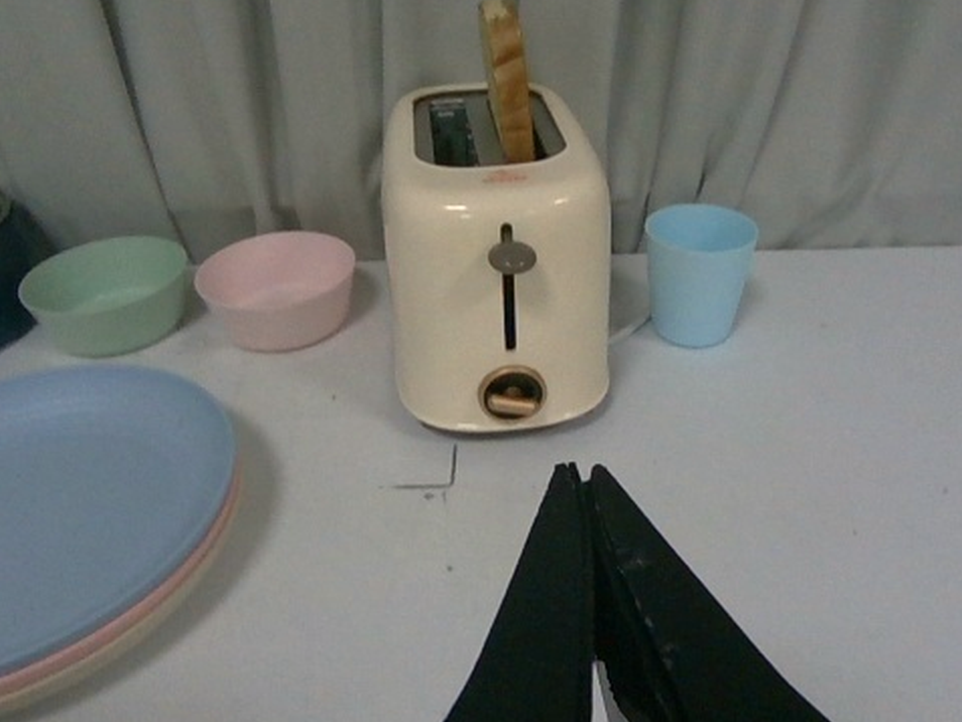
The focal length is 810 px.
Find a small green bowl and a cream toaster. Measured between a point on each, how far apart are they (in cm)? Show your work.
Small green bowl: at (93, 279), depth ≈ 63.6 cm
Cream toaster: at (497, 245), depth ≈ 40.8 cm
Difference in the image plane ≈ 31.7 cm
Depth difference = 63.6 - 40.8 = 22.8 cm
Distance = sqrt(difference in the image plane^2 + depth difference^2) = sqrt(31.7^2 + 22.8^2) = 39.0 cm
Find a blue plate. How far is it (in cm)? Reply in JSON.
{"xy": [19, 511], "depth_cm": 44.8}
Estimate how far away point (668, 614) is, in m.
0.07
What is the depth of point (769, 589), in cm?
39.4
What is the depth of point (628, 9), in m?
0.56
